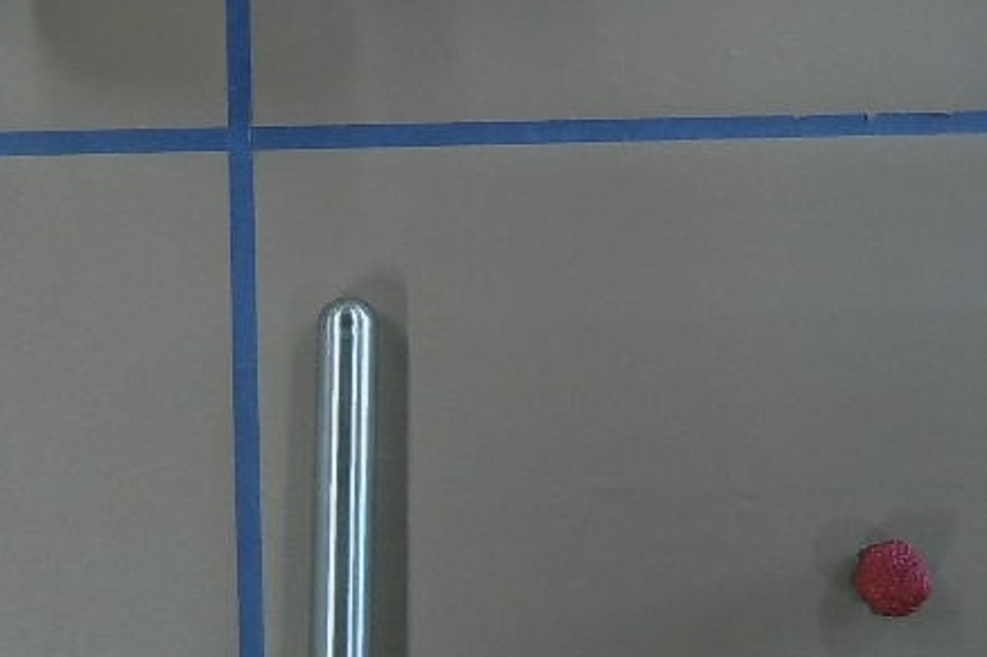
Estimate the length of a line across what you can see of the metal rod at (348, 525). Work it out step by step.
Real size ≈ 2.1 cm
Edges: (316, 525), (370, 526)
Size in the image = √((370 - 316)² + (526 - 525)²) = 54 px
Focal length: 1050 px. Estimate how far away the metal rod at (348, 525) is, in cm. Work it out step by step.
Distance = focal length × real size / size in the image = 1050 × 2.1 / 54 = 40.8 cm
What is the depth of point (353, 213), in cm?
43.3
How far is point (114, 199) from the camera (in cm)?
42.4
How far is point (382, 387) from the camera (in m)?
0.431
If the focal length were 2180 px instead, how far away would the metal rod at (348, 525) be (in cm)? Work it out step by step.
Distance = focal length × real size / size in the image = 2180 × 2.1 / 54 = 84.8 cm
